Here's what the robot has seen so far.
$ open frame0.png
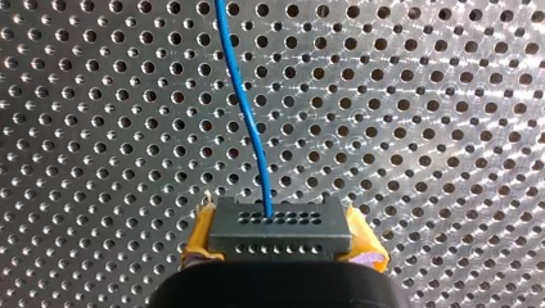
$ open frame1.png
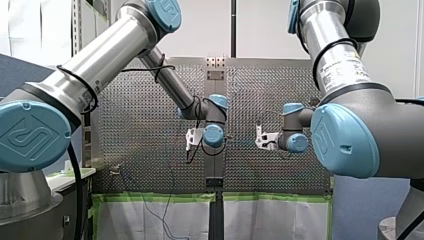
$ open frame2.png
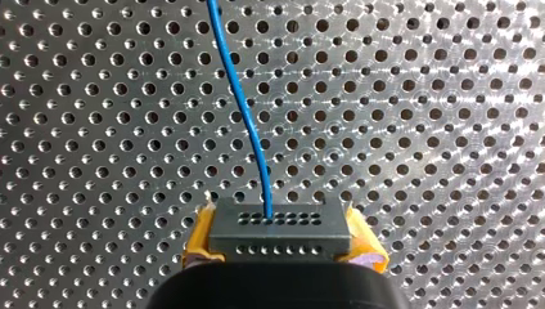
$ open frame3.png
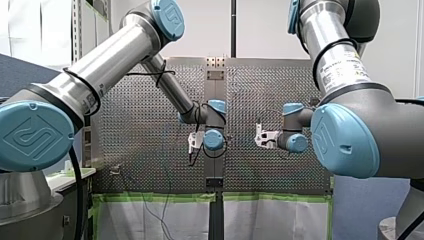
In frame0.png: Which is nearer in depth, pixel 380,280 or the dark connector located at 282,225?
pixel 380,280
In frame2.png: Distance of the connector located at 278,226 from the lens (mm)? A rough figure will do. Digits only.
115
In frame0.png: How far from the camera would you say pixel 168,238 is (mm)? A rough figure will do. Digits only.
311
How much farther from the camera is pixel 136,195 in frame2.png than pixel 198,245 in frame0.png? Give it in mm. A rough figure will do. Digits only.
180
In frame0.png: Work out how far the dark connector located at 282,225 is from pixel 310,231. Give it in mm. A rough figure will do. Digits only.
9
